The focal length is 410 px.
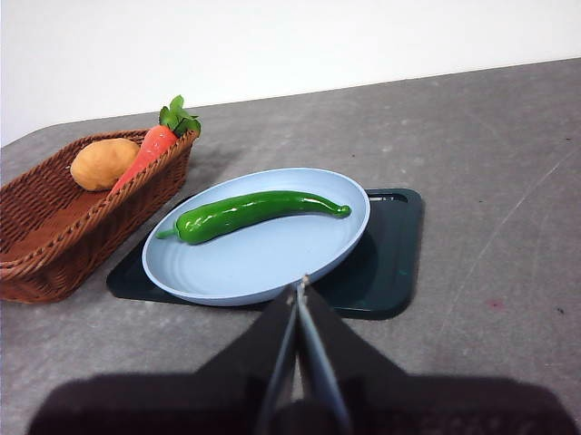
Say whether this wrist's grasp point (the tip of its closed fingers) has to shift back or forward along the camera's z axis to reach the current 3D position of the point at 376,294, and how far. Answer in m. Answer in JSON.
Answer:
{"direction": "forward", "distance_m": 0.167}

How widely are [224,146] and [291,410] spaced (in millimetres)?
554

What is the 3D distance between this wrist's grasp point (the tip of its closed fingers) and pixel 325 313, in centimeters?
1.8

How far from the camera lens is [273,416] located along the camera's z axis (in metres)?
0.09

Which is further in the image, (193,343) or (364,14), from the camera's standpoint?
(364,14)

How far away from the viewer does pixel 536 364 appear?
0.23 m

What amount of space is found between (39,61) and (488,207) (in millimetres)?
920

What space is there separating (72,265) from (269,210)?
0.582ft

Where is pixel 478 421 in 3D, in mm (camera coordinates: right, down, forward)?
(23, 26, 53)

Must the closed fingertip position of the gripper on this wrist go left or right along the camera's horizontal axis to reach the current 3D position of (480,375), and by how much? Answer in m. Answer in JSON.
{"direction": "right", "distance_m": 0.100}

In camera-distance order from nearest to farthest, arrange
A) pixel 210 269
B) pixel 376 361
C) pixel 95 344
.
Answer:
pixel 376 361 < pixel 95 344 < pixel 210 269

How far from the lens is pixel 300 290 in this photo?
4.86 inches

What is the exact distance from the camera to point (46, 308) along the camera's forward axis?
0.36 metres

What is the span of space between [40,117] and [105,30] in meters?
0.30

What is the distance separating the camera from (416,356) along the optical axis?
0.25 m

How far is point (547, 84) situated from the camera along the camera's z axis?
1.813 feet

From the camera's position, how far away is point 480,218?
34.3 centimetres

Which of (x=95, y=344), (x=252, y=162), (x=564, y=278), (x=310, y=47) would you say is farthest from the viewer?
(x=310, y=47)

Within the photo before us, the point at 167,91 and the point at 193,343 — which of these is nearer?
the point at 193,343

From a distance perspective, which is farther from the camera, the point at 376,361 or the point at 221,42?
the point at 221,42

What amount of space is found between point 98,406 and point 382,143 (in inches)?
19.15

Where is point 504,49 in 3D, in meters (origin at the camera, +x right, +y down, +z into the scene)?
(0.320, -0.260, 0.638)

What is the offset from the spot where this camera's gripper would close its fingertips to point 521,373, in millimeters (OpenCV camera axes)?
(121, 57, 101)

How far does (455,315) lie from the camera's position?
26.6 cm

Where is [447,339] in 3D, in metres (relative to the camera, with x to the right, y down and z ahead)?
(0.092, 0.076, 0.252)

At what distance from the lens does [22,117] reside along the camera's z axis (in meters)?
0.95

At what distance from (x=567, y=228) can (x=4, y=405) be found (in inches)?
16.74
